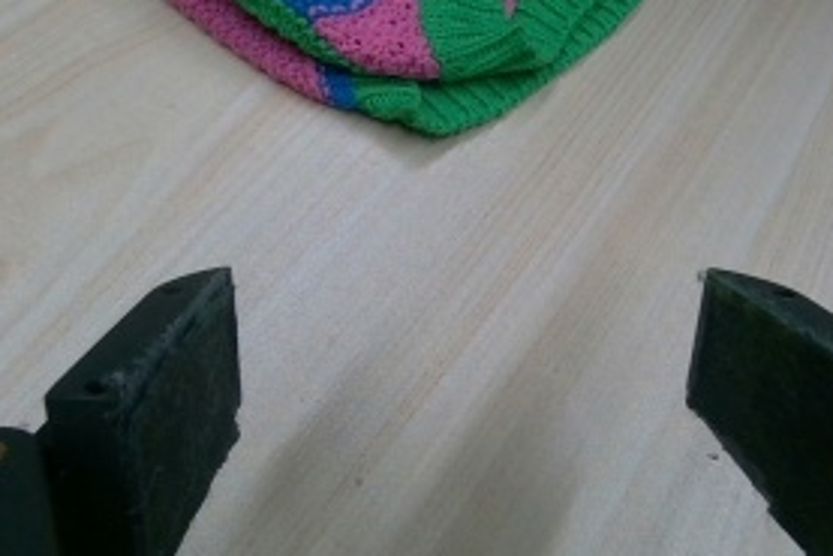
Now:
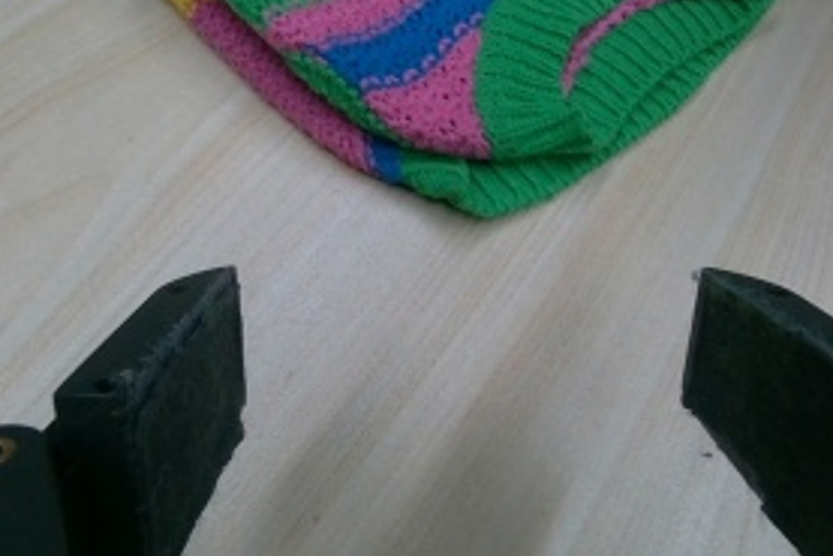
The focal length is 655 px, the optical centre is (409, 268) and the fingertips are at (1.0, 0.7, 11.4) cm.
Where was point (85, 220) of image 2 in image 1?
[126, 184]
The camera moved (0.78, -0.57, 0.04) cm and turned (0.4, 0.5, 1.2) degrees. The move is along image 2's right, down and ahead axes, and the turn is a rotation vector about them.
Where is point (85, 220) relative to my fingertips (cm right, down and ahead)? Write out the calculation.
Match in image 1: (126, 184)
Lens distortion: small
Without the rotation = (126, 184) rotated by (-0.4, -0.5, -1.2) degrees = (118, 194)
Disparity in x = 118 - 85 = 33 px
Pixels from centre = 118 - 409 = -291 px
Depth = (focal length × move right - pixels from centre × move ahead) / disparity = (655 × 0.78 - (-291) × 0.04) / 33 = (510.9 - (-11.64)) / 33 = 522.54 / 33 = 15.8 cm
Right of the camera = (x - centre x) × depth / focal length = (85 - 409) × 15.8 / 655 = -7.8 cm
Down from the camera = (y - centre y) × depth / focal length = (220 - 268) × 15.8 / 655 = -1.2 cm
From the fingertips = (right, down, depth) - fingertips = (-7.8, -1.2, 15.8) - (1.0, 0.7, 11.4) = (-8.8, -1.9, 4.4) cm
Between the fingers? no
